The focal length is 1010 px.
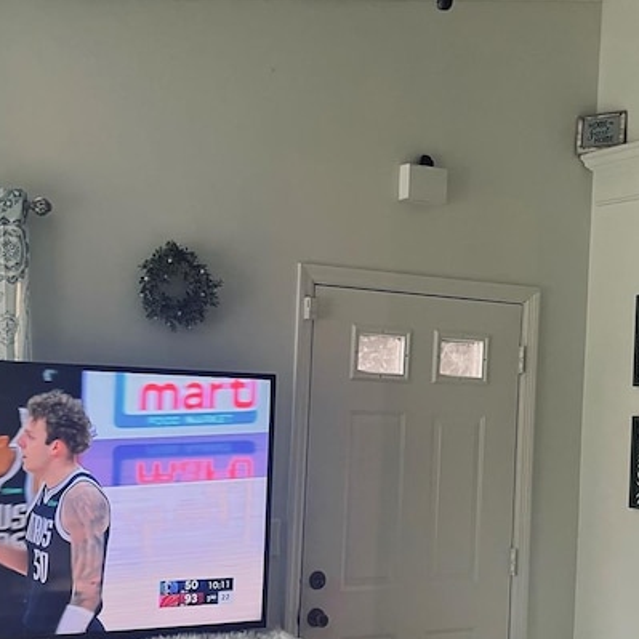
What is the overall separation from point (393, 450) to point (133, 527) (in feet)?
3.64

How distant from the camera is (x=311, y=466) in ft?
11.4

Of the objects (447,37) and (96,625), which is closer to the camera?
(96,625)

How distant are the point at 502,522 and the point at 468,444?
0.34m

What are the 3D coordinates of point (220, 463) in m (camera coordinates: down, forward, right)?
(0.43, 3.01, -0.30)

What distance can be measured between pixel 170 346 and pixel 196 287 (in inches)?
8.4

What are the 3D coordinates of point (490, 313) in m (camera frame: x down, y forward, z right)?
(-0.02, 3.85, 0.65)

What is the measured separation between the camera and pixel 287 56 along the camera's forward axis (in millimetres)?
3510

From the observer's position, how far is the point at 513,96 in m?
3.93

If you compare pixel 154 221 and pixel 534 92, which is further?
pixel 534 92

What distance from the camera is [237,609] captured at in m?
3.00

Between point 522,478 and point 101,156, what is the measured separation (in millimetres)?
1953

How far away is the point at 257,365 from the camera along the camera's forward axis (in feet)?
11.1

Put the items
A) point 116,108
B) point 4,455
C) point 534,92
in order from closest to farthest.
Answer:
point 4,455 → point 116,108 → point 534,92

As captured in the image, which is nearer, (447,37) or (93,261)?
(93,261)

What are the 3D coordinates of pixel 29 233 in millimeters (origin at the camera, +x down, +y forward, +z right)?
(-258, 3088, -870)

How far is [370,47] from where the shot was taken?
366 centimetres

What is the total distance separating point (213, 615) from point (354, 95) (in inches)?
72.6

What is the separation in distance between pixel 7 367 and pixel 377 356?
137 centimetres

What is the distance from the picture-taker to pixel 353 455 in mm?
3555

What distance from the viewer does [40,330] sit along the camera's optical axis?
3.09 m

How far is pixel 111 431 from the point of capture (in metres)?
2.86

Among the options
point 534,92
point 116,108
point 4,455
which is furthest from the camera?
point 534,92
